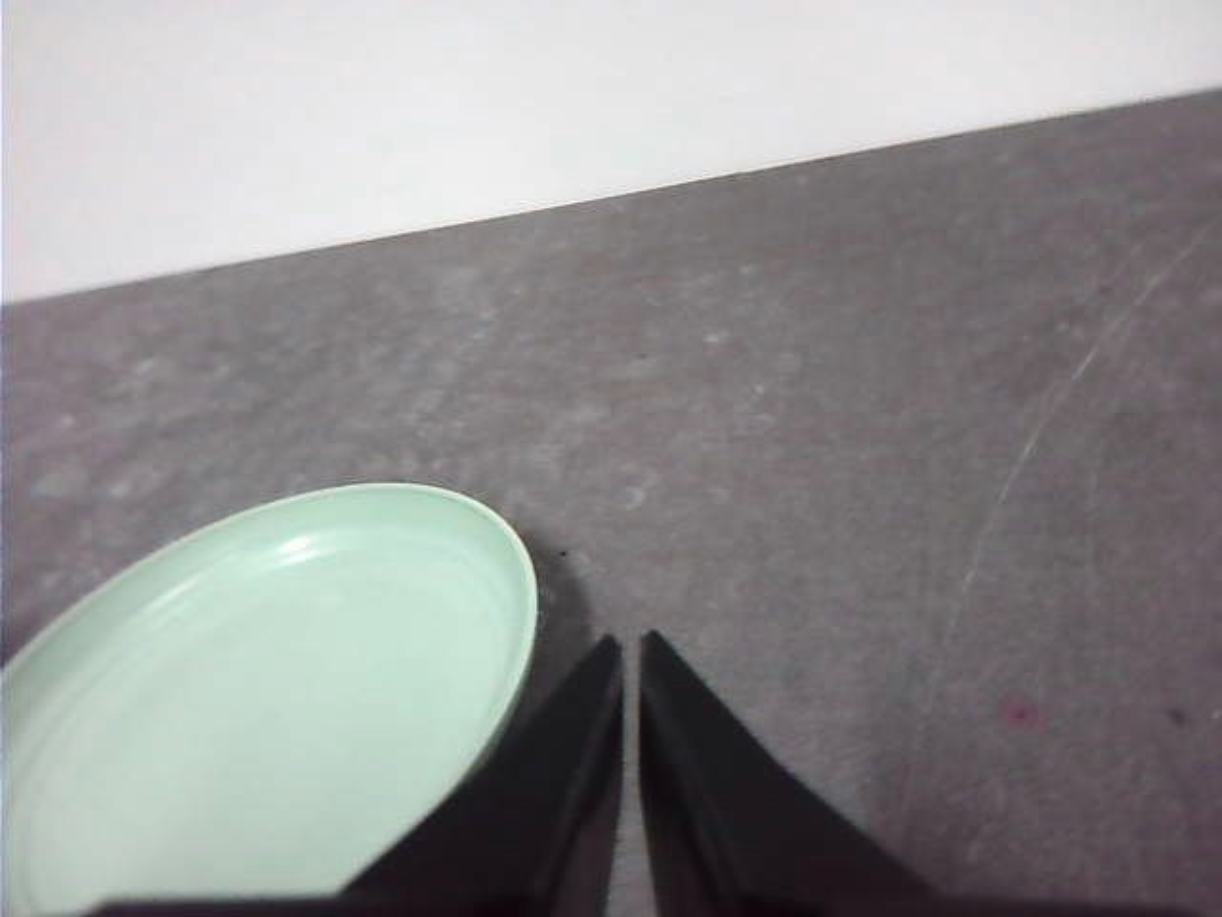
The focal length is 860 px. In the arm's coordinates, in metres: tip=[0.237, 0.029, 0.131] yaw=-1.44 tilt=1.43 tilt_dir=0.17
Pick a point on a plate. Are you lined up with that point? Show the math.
Plate: pixel (270, 690)
Spot straight below the gripper: below the picture
Error right in the picture ≈ -0.159 m
Error up in the picture ≈ 0.135 m
Picture right, in the arm's axes = (cos(yaw), sin(yaw)) = (cos(-1.44), sin(-1.44)) = (0.130, -0.991)
Picture up, in the arm's axes = (-sin(yaw), cos(yaw)) = (0.991, 0.130)
Move = error right * picture right + error up * picture up = -0.159 * (0.130, -0.991) + 0.135 * (0.991, 0.130) = (0.113, 0.175) m
New position = tip + move = (0.237, 0.029) + (0.113, 0.175) = (0.350, 0.204) m
Length of the move = sqrt(0.113^2 + 0.175^2) = 0.208 m
Lined up (within 0.02 m)? 0.208 >= 0.02, so no
